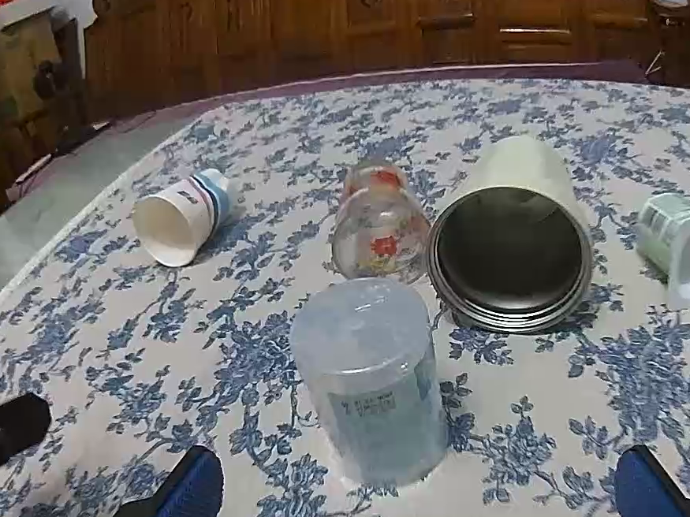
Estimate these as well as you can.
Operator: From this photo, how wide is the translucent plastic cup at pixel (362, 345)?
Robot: 5 cm
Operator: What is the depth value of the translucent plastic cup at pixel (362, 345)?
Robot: 18 cm
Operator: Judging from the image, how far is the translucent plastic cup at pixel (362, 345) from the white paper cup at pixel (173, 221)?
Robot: 28 cm
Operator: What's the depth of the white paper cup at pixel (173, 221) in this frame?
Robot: 37 cm
